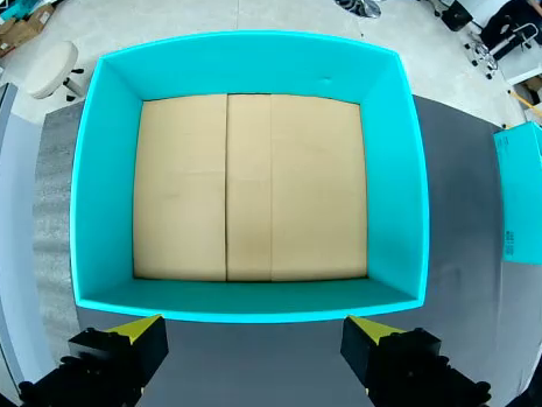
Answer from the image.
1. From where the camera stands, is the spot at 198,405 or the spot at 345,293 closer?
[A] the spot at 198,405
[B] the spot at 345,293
[B]
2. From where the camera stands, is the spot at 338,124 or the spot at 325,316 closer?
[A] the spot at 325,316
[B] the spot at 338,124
[A]
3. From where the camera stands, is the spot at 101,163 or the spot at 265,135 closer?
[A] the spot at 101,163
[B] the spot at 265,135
[A]
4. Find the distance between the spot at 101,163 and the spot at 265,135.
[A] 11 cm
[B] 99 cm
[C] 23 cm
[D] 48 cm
[C]
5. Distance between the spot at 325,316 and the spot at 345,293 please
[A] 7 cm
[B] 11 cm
[A]
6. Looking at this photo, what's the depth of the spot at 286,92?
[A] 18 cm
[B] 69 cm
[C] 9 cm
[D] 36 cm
[D]
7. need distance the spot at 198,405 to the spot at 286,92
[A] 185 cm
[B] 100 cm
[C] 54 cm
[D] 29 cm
[C]
